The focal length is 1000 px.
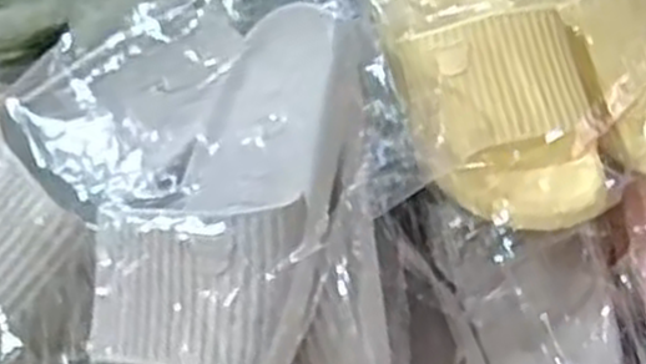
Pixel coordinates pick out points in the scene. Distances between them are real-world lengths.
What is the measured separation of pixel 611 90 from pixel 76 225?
336 mm

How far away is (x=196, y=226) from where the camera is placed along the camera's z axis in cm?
53.2

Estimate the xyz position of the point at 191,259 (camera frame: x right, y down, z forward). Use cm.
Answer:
(-6.6, 4.0, 52.8)

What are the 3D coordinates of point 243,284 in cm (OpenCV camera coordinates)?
(-4.0, 5.3, 52.4)

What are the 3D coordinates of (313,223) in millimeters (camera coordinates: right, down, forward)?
(-4, 23, 551)

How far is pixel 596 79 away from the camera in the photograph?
63.7 cm

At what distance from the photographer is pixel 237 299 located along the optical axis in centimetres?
52.3

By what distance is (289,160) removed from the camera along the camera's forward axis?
55.6 centimetres

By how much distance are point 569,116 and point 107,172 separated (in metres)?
0.271

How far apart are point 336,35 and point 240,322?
7.02 inches

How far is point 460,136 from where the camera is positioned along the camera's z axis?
600 millimetres

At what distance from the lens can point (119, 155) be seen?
1.870ft

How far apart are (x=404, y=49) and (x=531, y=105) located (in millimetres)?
85

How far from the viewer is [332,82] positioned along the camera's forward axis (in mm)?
578

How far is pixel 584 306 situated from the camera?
0.639 metres

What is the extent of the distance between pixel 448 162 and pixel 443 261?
0.287 ft

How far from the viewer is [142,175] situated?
21.94 inches

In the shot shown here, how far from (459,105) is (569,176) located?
0.261ft
